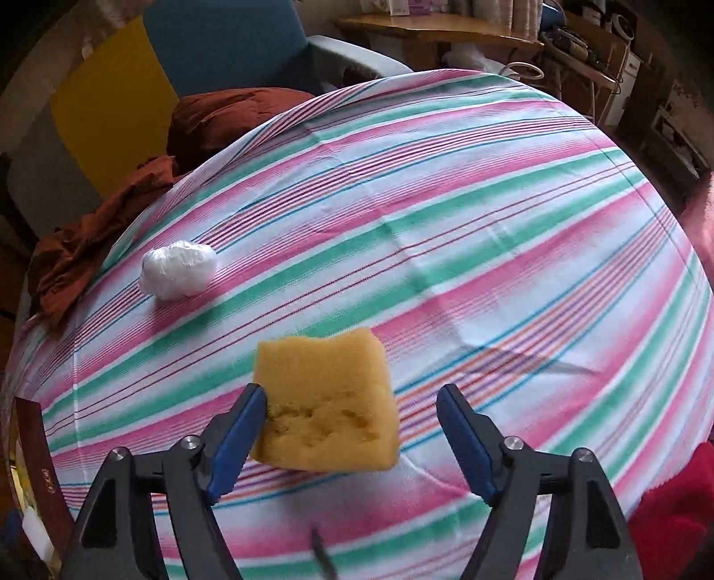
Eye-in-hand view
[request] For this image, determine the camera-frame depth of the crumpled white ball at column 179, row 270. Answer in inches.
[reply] Its depth is about 6.2 inches.
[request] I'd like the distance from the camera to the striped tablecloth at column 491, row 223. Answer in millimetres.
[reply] It's about 167 millimetres away.
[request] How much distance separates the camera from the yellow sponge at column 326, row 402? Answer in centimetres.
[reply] About 10.5 centimetres.
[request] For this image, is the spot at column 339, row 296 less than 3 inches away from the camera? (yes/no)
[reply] No
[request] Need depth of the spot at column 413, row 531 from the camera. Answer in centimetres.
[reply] It's roughly 10.7 centimetres from the lens.
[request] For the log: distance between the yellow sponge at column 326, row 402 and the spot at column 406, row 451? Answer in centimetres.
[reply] 5.7 centimetres or so.
